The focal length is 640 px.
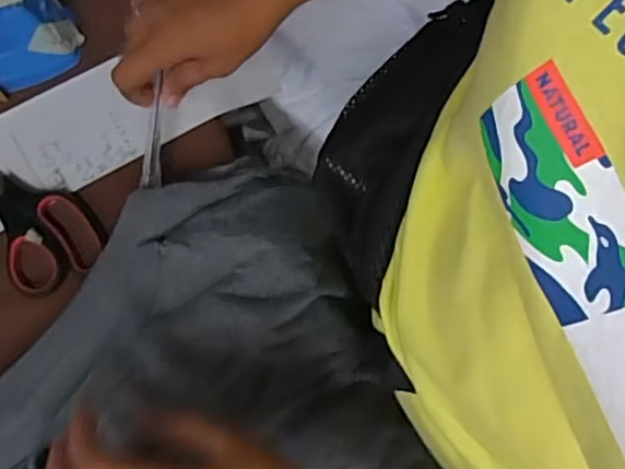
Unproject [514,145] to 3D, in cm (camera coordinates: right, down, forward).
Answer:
(6.5, -2.9, 20.2)

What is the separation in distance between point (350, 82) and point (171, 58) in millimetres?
294

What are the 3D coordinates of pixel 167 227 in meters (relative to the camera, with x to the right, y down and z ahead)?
(-0.098, -0.006, 0.447)

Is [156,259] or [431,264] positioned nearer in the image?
[431,264]

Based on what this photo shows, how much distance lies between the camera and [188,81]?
1.440 feet

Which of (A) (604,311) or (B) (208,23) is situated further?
(B) (208,23)

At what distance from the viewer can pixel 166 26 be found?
0.40 m

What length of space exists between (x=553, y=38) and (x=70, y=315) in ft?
1.19

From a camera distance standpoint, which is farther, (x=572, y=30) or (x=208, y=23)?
(x=208, y=23)

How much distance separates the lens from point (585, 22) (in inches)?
7.08

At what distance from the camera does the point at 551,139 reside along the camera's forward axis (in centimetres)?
19.3

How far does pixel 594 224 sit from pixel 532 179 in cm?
2.3

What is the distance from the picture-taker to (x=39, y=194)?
48.2 centimetres

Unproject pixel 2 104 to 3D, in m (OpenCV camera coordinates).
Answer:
(-0.234, -0.100, 0.495)

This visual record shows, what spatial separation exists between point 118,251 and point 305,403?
159 millimetres

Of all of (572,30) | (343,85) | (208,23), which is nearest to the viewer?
(572,30)

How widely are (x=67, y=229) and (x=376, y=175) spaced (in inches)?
9.23

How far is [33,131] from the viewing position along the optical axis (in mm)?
491

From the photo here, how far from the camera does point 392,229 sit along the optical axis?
0.34 m

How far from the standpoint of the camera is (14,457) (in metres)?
0.43

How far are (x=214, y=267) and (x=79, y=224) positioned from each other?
0.11 metres

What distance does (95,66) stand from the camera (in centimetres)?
49.8

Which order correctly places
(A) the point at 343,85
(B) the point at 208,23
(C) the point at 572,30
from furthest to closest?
1. (A) the point at 343,85
2. (B) the point at 208,23
3. (C) the point at 572,30
